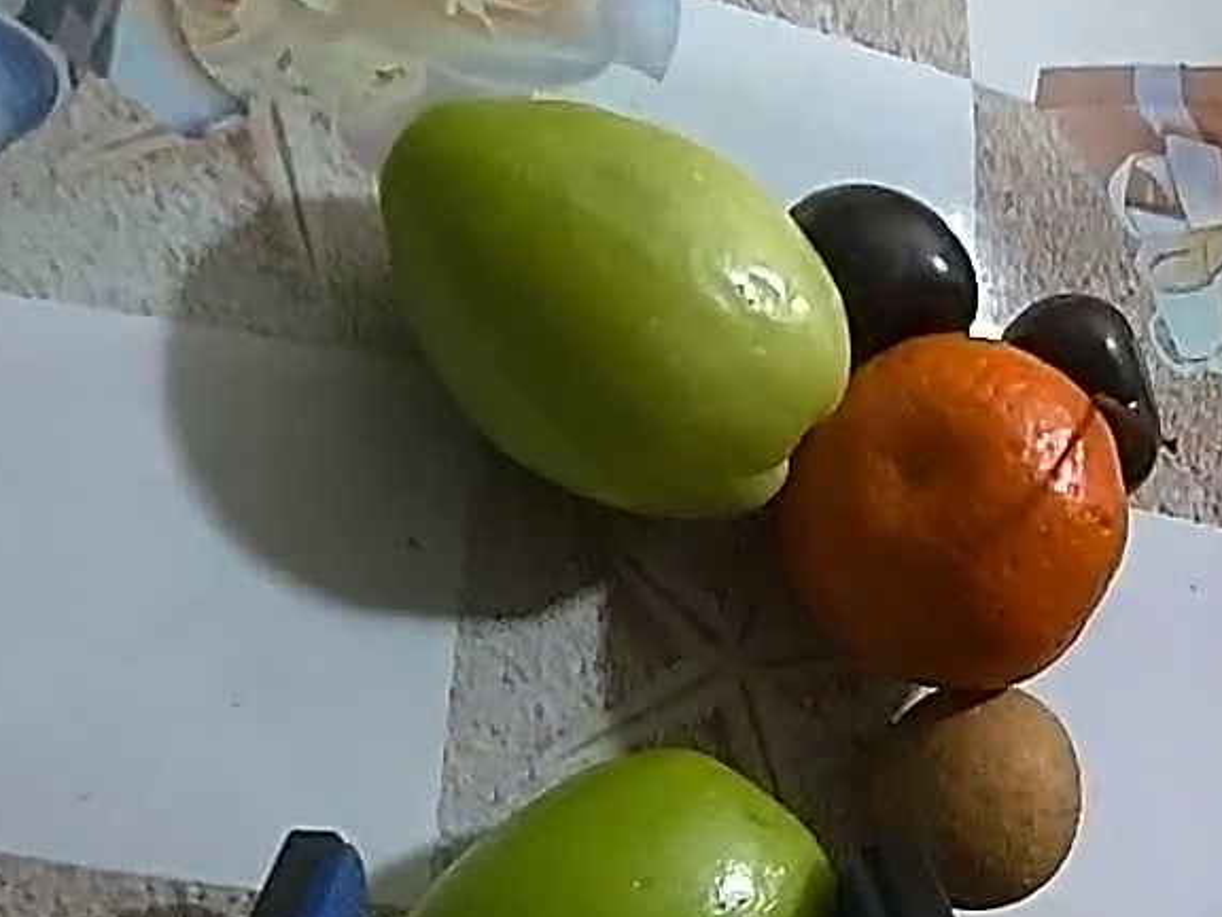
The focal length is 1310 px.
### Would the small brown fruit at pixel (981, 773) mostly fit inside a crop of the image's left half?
no

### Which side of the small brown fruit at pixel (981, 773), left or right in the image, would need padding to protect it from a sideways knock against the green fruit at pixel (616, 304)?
left

